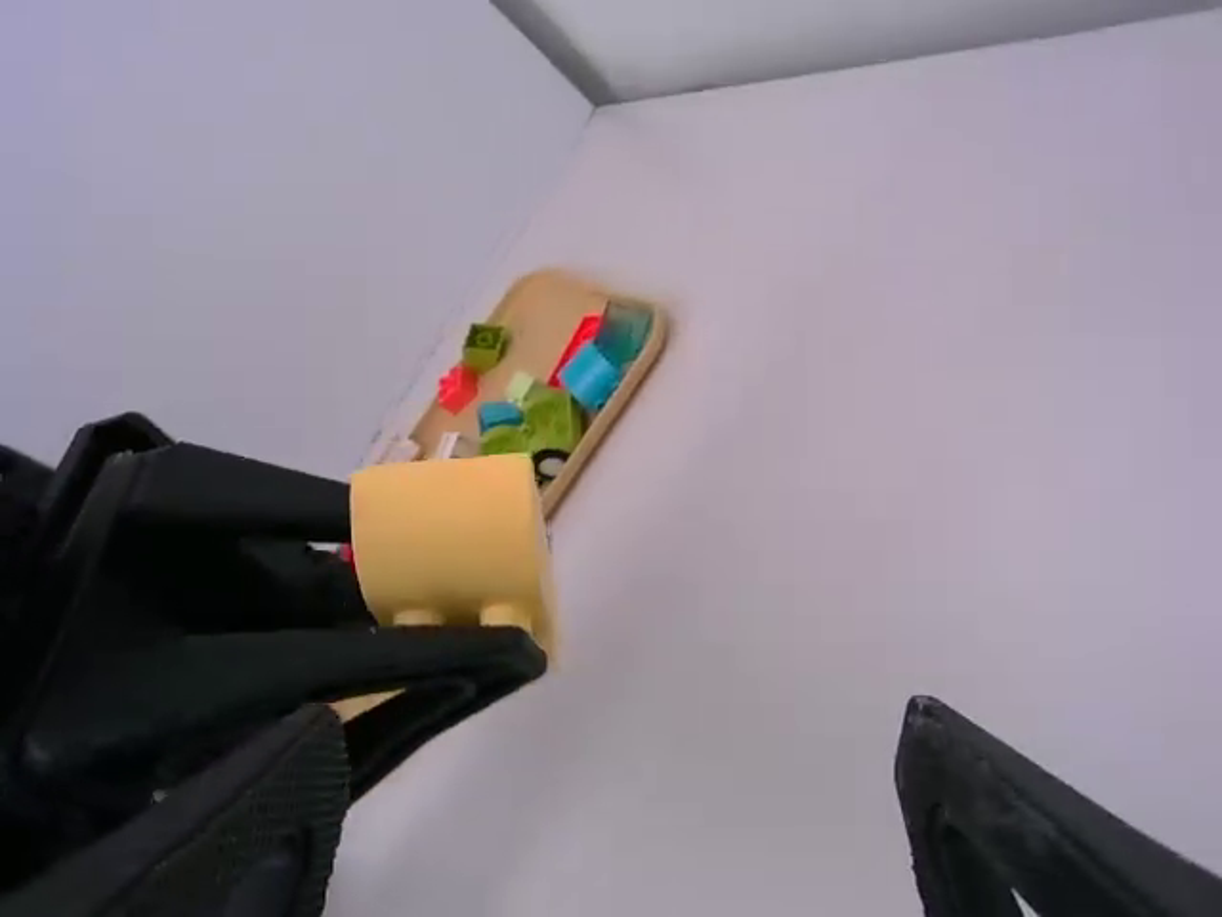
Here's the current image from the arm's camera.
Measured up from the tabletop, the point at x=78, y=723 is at 9.3 inches.
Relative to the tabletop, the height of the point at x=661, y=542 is 0.0 inches.
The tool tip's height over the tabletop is 7.6 inches.
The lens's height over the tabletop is 10.4 inches.
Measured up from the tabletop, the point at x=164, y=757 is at 8.8 inches.
